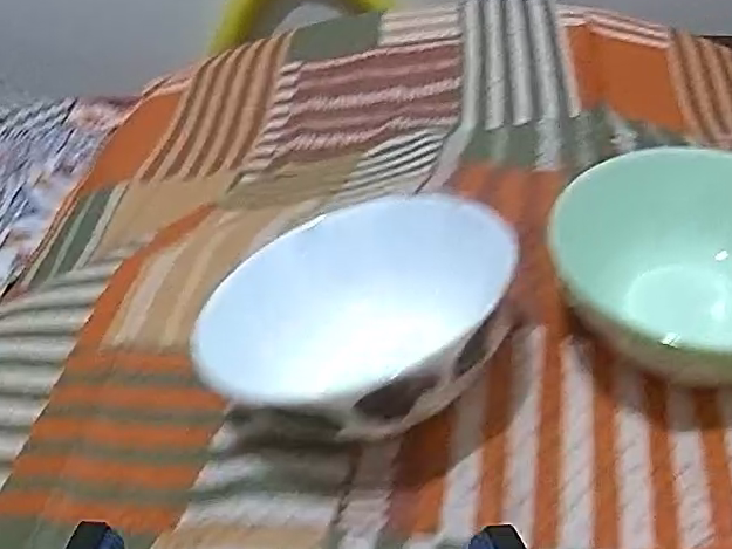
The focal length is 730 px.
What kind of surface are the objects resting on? A patterned, striped patchwork cloth
Tell me if the white bowl at column 360, row 316 is wider than 60 millimeters. yes
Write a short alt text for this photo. A white bowl and a pale green bowl sit on a colourful striped patchwork cloth.
Estimate the camera's range to the white bowl at column 360, row 316. Measure in mm. Digits only. 355
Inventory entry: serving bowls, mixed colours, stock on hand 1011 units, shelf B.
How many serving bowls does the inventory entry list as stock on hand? 1011 units
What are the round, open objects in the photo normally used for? Holding or serving food
